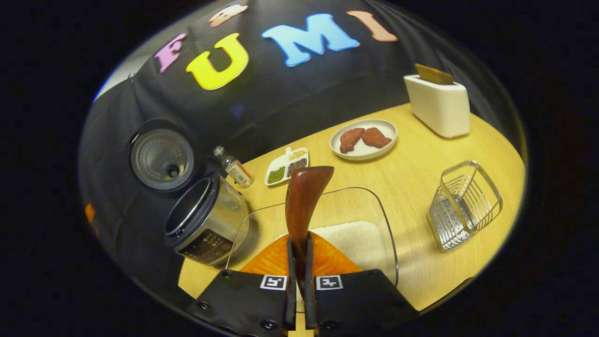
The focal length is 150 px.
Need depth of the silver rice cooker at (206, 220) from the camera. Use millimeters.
Around 213 mm.
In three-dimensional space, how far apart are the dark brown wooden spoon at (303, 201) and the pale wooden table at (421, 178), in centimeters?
Estimated: 29.1 cm.
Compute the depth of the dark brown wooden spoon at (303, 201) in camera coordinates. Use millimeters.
About 101 mm.
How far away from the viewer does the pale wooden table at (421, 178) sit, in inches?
It's roughly 9.5 in from the lens.
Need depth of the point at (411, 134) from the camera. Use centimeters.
Depth: 34.6 cm.
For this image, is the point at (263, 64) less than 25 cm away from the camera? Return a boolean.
False
